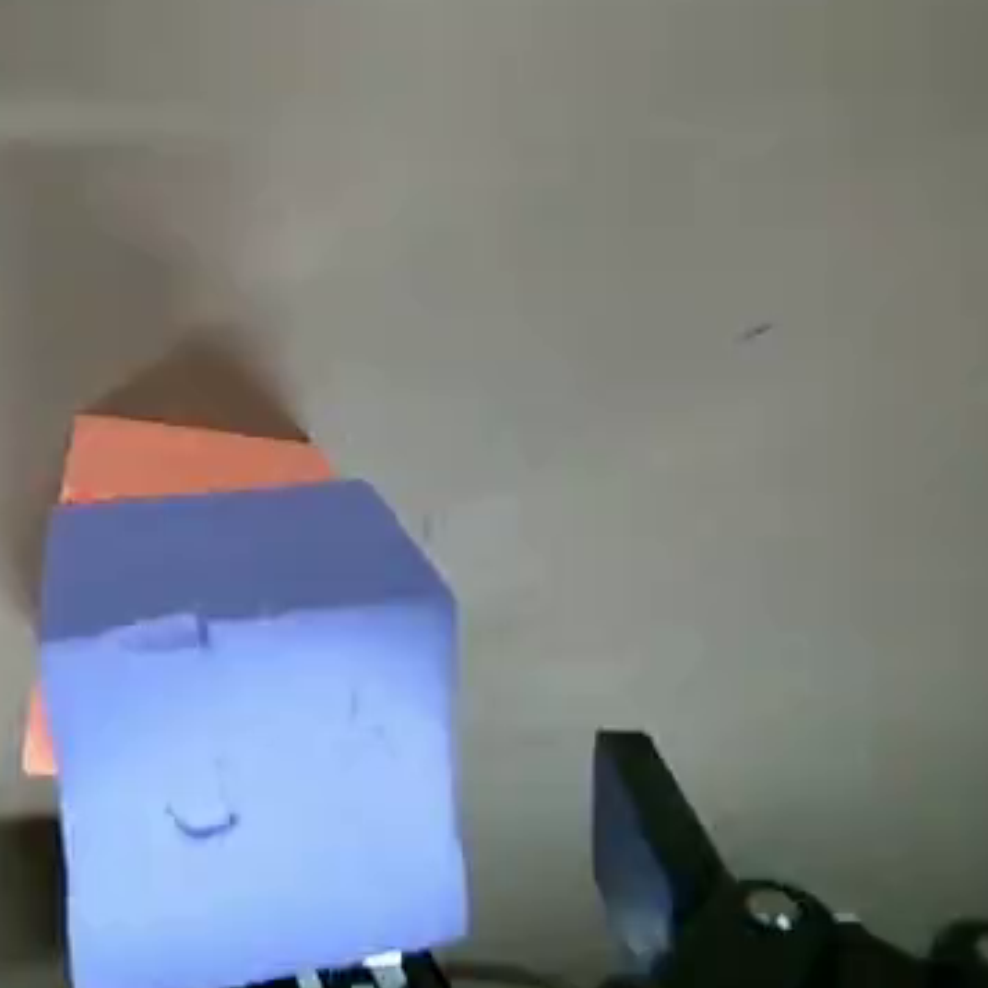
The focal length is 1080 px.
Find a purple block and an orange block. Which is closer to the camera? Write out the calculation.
Purple block: at (250, 648), depth: about 14.4 cm
Orange block: at (123, 458), depth: about 24.8 cm
Depths: 14.4 < 24.8
Closer to the camera: purple block
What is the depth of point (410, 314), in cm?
26.9
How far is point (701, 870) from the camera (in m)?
0.106
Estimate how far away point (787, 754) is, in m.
0.318
